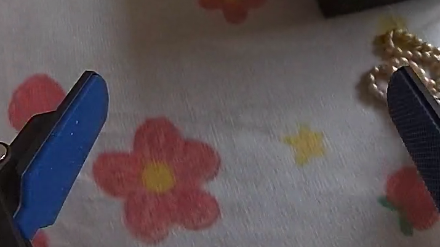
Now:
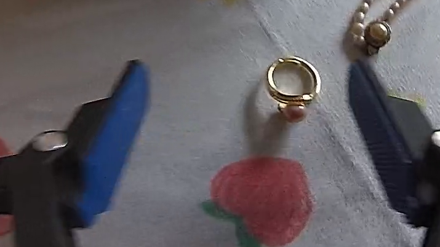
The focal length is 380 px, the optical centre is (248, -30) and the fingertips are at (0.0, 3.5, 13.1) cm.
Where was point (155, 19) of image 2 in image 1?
[346, 58]
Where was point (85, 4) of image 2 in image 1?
[287, 37]
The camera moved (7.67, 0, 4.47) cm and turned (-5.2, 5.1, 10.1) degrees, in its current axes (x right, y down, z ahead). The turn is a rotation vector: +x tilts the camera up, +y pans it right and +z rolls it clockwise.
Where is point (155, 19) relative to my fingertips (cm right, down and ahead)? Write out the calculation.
Match in image 1: (346, 58)
Lens distortion: small
With the camera's turn undone = (346, 58) rotated by (5.2, -5.1, -10.1) degrees = (320, 6)
Parallax in x = 320 - 155 = 165 px
Pixels from centre = 320 - 248 = 72 px
Depth = (focal length · move right - pixels from centre · move ahead) / parallax = (380 · 7.67 - 72 · 4.47) / 165 = (2914.6 - 321.84) / 165 = 2592.76 / 165 = 15.7 cm
Right of the camera ≈ -4.0 cm
Down from the camera ≈ 2.1 cm
From the fingertips = (right, down, depth) - fingertips = (-4.0, 2.1, 15.7) - (0.0, 3.5, 13.1) = (-4.0, -1.4, 2.6) cm
Between the fingers? no
